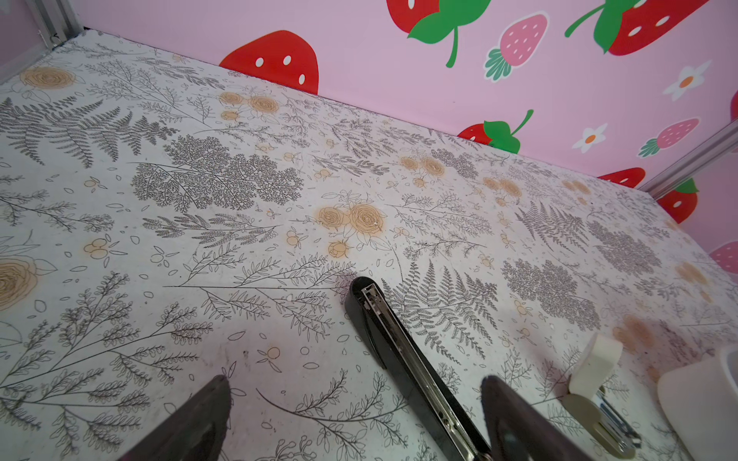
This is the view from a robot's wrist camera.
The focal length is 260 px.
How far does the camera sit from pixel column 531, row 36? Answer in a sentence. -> The camera is 41.1 centimeters from pixel column 531, row 36.
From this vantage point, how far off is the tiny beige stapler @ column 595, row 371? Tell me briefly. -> Roughly 20.1 centimeters from the viewpoint.
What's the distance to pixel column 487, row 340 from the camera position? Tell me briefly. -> Somewhere near 25.1 centimeters.
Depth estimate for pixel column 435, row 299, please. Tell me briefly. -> Somewhere near 26.1 centimeters.
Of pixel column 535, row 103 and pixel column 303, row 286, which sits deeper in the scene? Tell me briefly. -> Pixel column 535, row 103, I'd say.
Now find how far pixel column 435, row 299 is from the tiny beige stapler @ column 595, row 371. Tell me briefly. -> ~12.9 centimeters
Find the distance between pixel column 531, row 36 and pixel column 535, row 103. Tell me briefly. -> Around 11.5 centimeters, point to point.
